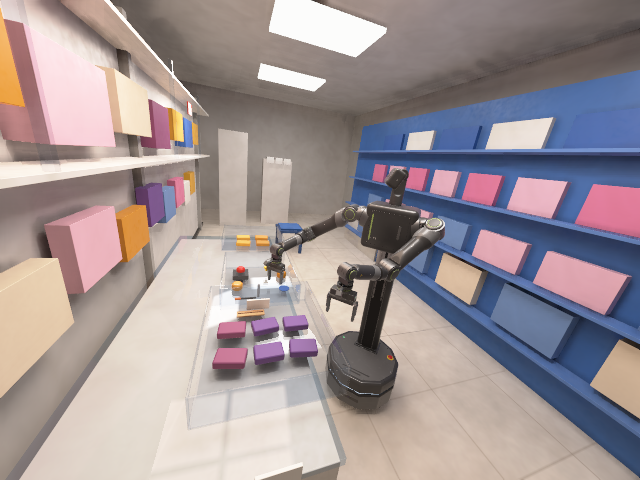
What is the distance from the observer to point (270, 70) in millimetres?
3842

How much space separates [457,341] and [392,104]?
4822 millimetres

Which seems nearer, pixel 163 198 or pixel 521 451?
pixel 521 451

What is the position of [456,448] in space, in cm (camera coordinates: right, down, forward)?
(85.1, 129.9, 145.2)

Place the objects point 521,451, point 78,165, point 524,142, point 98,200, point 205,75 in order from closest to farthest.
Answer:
point 78,165 → point 98,200 → point 521,451 → point 524,142 → point 205,75

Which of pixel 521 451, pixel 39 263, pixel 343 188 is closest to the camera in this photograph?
pixel 39 263

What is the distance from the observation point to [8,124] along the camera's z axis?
0.802m

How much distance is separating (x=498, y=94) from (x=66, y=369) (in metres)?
4.716

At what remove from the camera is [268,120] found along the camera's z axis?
20.086 feet

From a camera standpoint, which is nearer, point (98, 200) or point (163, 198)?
point (98, 200)

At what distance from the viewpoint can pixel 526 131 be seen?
1.968 m

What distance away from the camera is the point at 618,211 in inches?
58.22

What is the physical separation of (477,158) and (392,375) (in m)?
2.257

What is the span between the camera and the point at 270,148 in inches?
250.59

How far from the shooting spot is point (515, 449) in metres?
1.488

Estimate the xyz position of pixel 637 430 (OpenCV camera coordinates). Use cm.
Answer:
(182.5, 109.5, 133.9)

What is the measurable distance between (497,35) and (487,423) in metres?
3.390

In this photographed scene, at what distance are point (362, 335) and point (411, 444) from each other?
26.74 inches

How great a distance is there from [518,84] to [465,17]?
1298 mm

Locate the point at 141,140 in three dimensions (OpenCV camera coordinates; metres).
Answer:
(-1.449, -0.808, 1.892)

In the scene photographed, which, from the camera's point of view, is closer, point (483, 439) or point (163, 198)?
point (483, 439)

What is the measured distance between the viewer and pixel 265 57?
11.423ft

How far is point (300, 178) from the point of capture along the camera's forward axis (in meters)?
6.888
